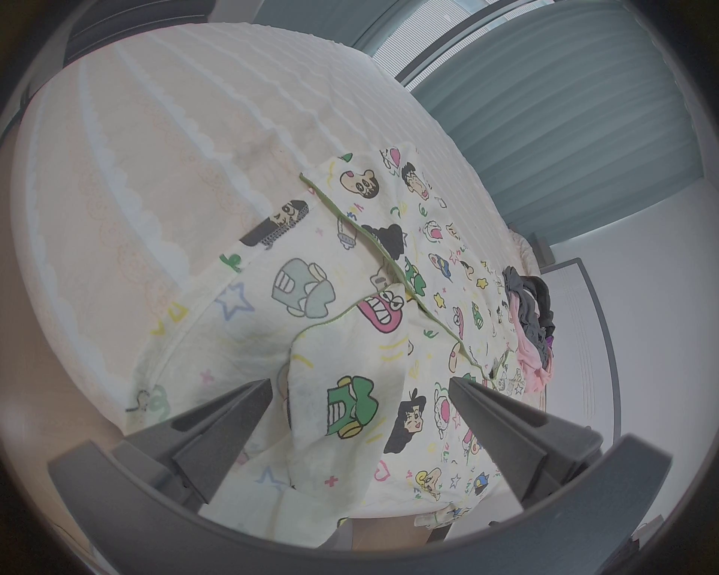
### Tell me which of the point at (466, 138) and the point at (428, 282) is more distant from the lens.
the point at (466, 138)

### What's the length of the vector from the point at (314, 362) to the point at (466, 138)?
roughly 64.7 inches

### Estimate depth: the point at (275, 363).
roughly 4.1 inches

### Tell me the distance from the viewpoint to the point at (314, 362).
roughly 4.4 inches

### From the camera, how far is the point at (242, 375)?
roughly 3.6 inches

### closest to cam between the point at (252, 310) and the point at (361, 245)?
the point at (252, 310)

